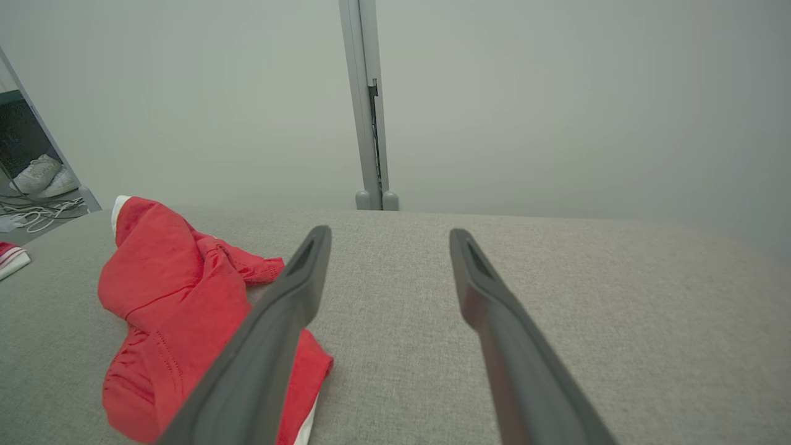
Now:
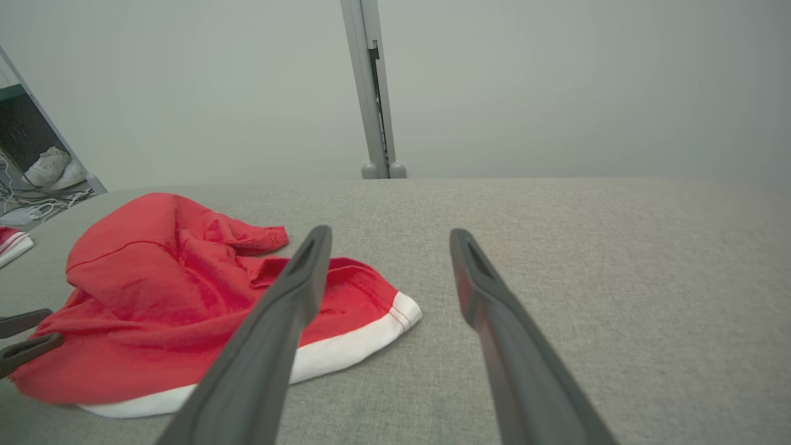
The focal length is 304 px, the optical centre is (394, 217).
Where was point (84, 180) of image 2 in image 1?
[73, 190]
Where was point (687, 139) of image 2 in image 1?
[662, 182]
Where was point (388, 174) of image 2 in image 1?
[381, 202]
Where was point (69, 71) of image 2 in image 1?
[72, 85]
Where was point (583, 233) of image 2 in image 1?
[560, 274]
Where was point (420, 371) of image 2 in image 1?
[408, 403]
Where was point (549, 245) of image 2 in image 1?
[529, 285]
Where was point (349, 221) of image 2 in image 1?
[345, 253]
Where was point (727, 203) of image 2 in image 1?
[691, 249]
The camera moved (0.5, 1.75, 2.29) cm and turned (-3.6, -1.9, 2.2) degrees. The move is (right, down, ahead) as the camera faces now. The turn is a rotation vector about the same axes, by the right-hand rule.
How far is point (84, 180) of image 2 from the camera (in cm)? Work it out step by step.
Same point in image 1: (73, 190)
Lens distortion: too large to triangulate
Depth by eye ≈ 147.1 cm
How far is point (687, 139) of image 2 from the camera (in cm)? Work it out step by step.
Same point in image 1: (662, 182)
Lens distortion: too large to triangulate
Depth by eye ≈ 54.9 cm
